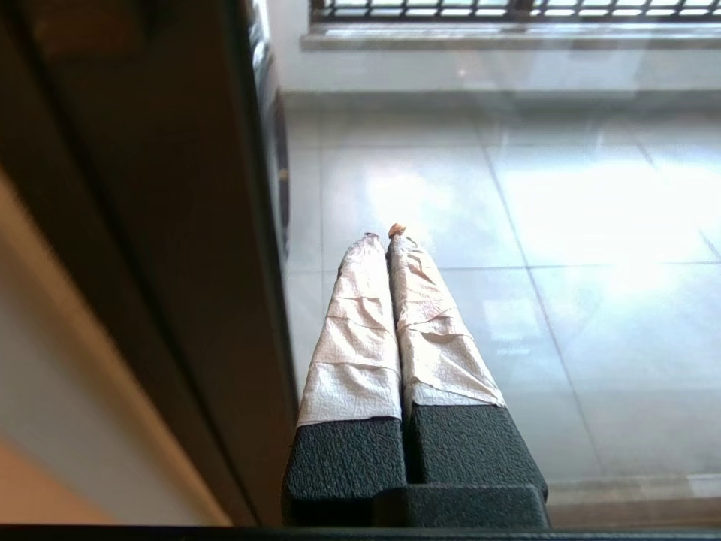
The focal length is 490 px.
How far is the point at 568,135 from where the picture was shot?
6.622 feet

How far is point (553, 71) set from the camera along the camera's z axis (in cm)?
209.4

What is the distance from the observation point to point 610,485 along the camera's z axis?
1.105 meters

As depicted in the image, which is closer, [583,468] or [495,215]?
[583,468]

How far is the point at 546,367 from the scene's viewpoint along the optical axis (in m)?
1.302

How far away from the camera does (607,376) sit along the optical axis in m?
1.294

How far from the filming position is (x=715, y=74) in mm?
2116

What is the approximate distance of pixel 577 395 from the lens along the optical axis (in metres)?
1.250

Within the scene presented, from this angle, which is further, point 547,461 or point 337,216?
point 337,216

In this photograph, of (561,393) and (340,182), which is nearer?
(561,393)

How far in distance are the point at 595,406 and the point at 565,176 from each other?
94.7 centimetres

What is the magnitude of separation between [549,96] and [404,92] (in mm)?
637

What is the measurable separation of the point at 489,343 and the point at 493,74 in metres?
1.291

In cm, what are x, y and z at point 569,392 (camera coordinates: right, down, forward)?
(53.2, 31.2, 125.5)

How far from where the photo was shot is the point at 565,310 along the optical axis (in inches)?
56.90

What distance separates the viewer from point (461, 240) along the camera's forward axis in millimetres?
1610

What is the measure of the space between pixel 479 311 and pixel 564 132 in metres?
1.047

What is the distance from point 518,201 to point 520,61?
69.4 cm

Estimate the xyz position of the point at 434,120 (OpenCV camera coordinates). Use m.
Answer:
(0.306, -0.623, 2.051)

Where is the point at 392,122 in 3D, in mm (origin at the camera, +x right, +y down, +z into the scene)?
(130, -607, 2026)

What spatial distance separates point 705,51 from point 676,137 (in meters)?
0.369
